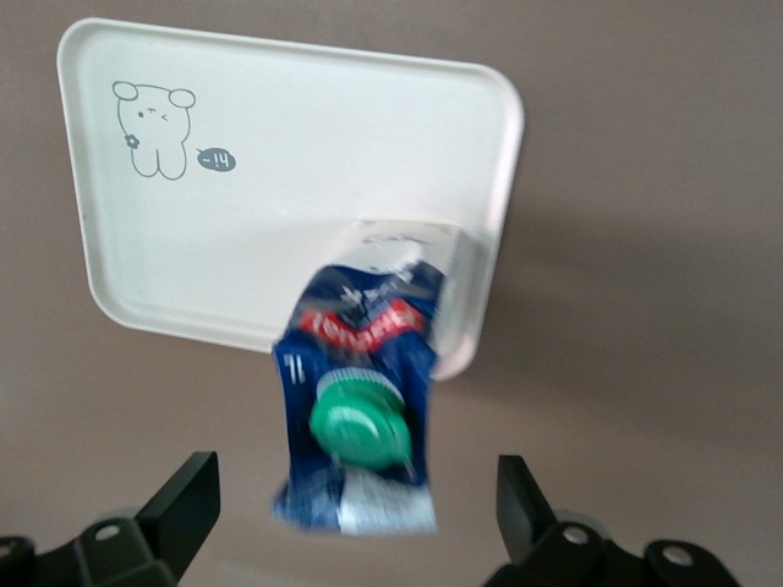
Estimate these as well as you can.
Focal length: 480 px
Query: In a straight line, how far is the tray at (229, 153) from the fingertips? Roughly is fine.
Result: 26 centimetres
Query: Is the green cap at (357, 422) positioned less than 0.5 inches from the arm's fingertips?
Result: no
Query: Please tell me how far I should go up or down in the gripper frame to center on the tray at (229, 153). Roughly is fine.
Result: up: 14 centimetres
